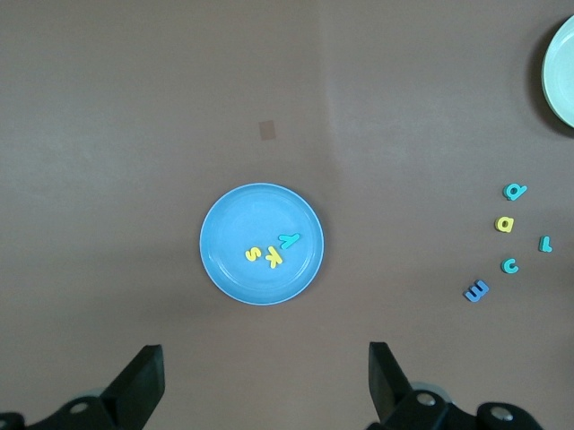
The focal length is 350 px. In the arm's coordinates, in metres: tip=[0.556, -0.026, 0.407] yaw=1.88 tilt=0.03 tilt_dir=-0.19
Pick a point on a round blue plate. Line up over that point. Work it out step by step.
Round blue plate: pixel (224, 260)
Spot straight below the gripper: (287, 229)
Gap right in the image ≈ -0.104 m
Gap up in the image ≈ -0.050 m
Image right, in the arm's axes = (cos(yaw), sin(yaw)) = (cos(1.88), sin(1.88)) = (-0.304, 0.953)
Image up, in the arm's axes = (-sin(yaw), cos(yaw)) = (-0.953, -0.304)
Move = gap right · image right + gap up · image up = -0.104 · (-0.304, 0.953) + (-0.050) · (-0.953, -0.304) = (0.079, -0.084) m
Target = tip + move = (0.556, -0.026) + (0.079, -0.084) = (0.635, -0.110) m
Distance to move = √(0.079² + (-0.084)²) = 0.115 m
Already lined up (within 0.02 m)? 0.115 ≥ 0.02, so no
